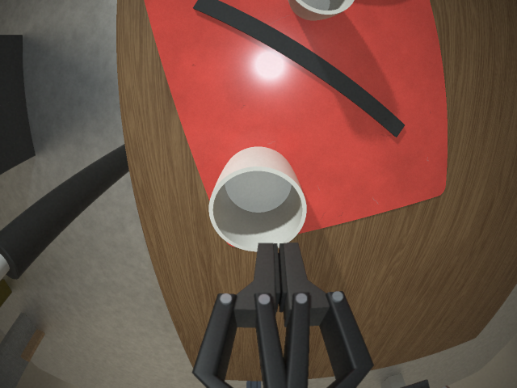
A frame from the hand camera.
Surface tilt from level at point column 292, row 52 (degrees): 1 degree
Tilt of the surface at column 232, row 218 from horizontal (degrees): 88 degrees
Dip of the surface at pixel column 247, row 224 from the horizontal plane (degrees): 88 degrees
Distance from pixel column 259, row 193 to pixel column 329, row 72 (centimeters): 12.1 cm
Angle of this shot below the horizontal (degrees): 64 degrees
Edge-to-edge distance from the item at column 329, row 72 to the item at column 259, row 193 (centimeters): 7.2 cm
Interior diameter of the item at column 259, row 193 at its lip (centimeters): 6.3 cm
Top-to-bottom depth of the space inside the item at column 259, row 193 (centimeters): 5.2 cm
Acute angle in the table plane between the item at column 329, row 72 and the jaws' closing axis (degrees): 30 degrees
